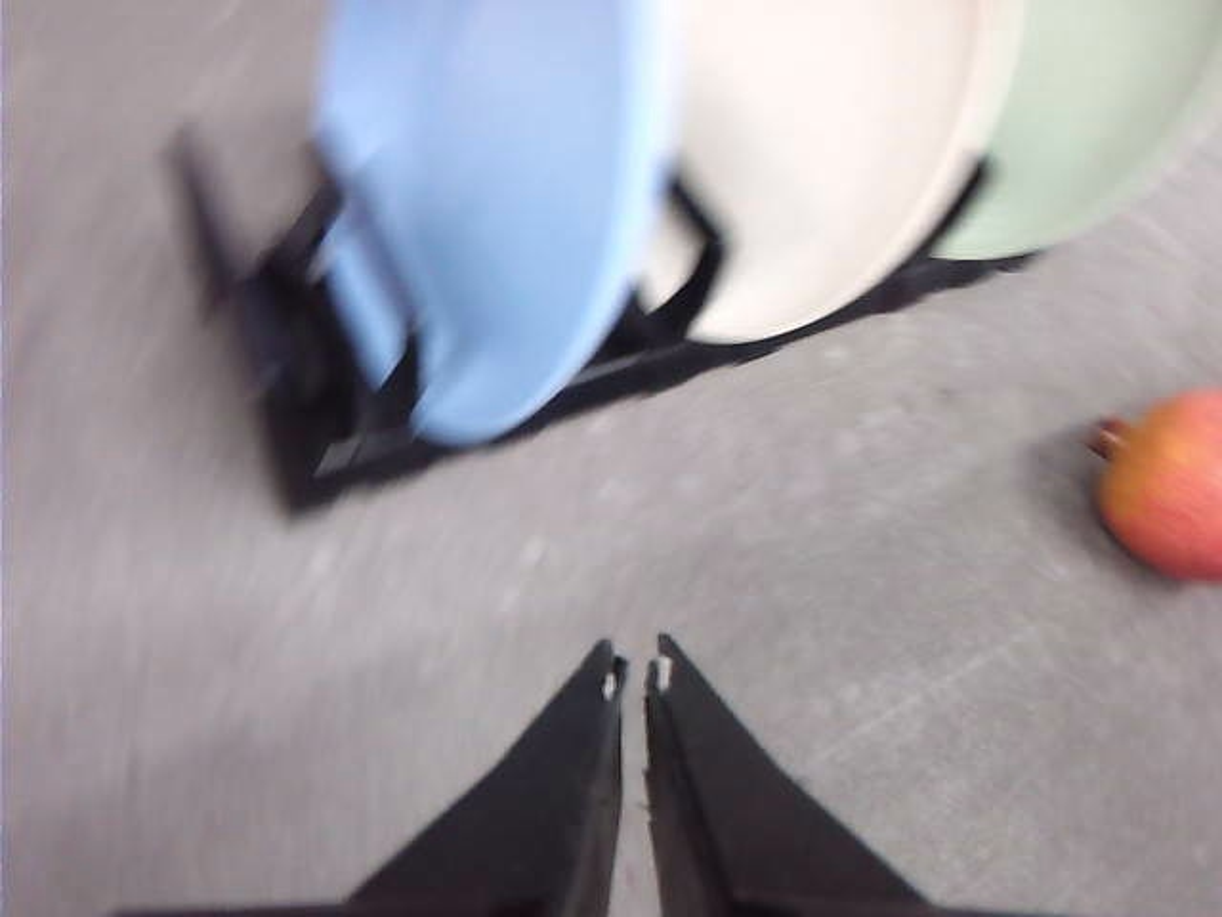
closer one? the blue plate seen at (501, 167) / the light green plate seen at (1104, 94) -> the blue plate
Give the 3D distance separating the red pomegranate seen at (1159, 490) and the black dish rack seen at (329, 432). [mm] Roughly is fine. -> 326mm
